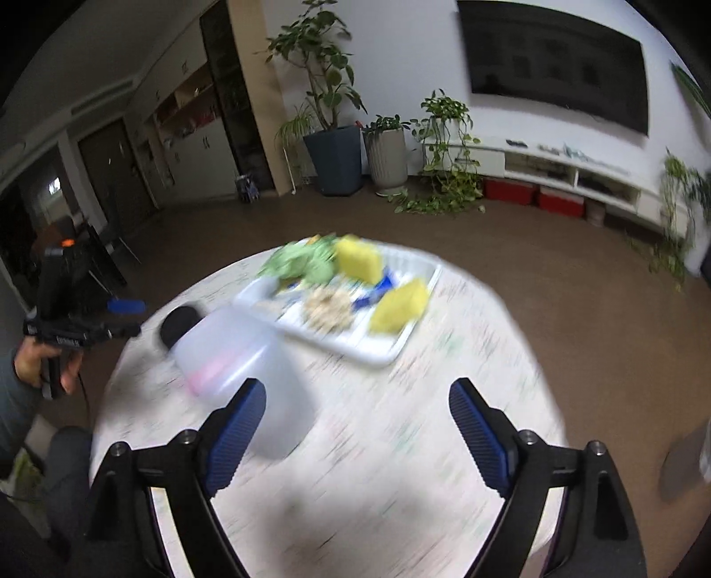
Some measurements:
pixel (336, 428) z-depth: 25.9 centimetres.
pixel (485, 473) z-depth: 7.0 centimetres.
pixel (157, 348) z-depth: 39.5 centimetres.
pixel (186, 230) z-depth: 236.0 centimetres.
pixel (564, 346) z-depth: 75.0 centimetres.
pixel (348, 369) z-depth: 31.0 centimetres.
